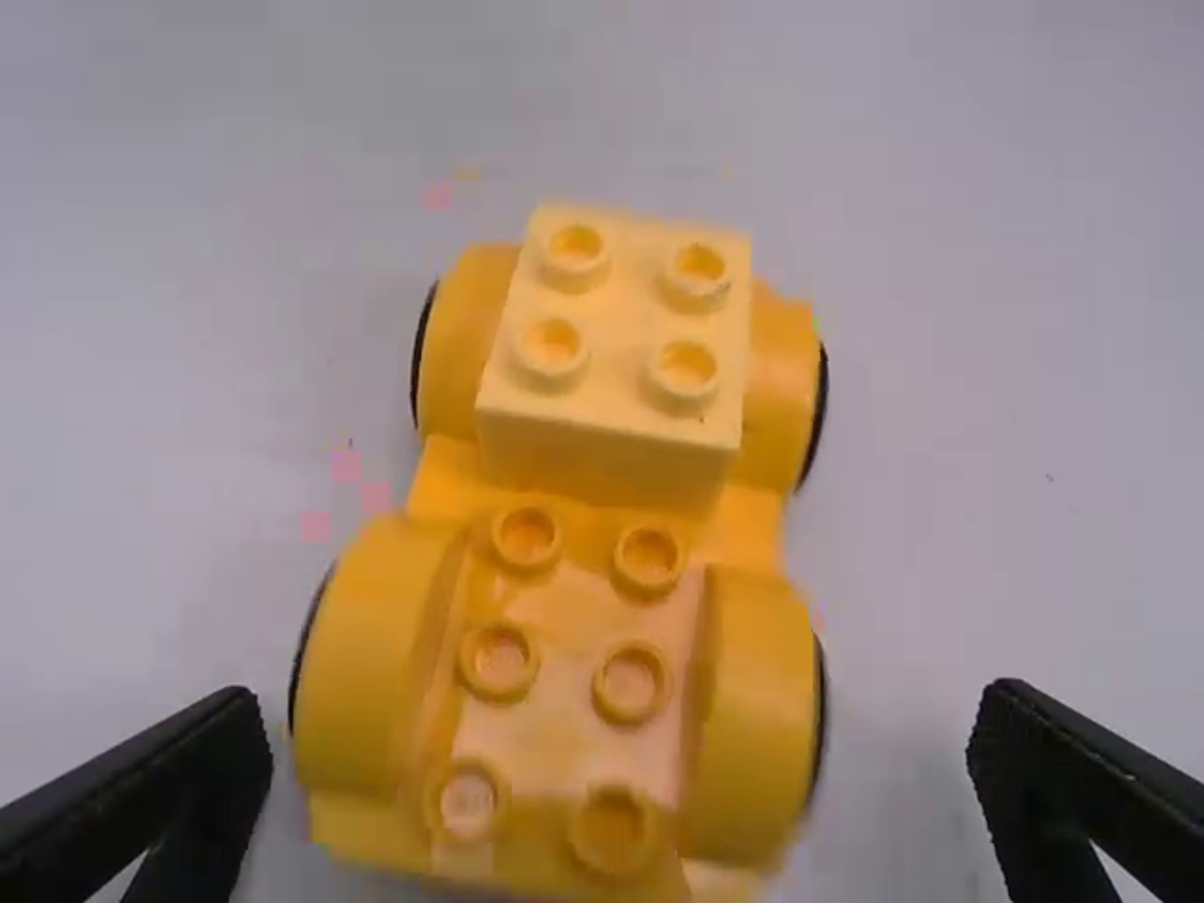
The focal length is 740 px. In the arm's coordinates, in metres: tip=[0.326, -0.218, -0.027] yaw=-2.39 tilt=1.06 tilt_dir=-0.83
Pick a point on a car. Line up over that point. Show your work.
Car: at (580, 715)
Going straight down, the gripper lands at: (621, 725)
Offset right in the image ≈ -0.005 m
Offset up in the image ≈ -0.002 m
Image right, in the arm's axes = (cos(yaw), sin(yaw)) = (cos(-2.39), sin(-2.39)) = (-0.731, -0.683)
Image up, in the arm's axes = (-sin(yaw), cos(yaw)) = (0.683, -0.731)
Move = offset right · image right + offset up · image up = -0.005 · (-0.731, -0.683) + (-0.002) · (0.683, -0.731) = (0.002, 0.005) m
Target = tip + move = (0.326, -0.218) + (0.002, 0.005) = (0.328, -0.213) m
Distance to move = √(0.002² + 0.005²) = 0.005 m
Lined up before moving (within 0.02 m)? 0.005 < 0.02, so yes
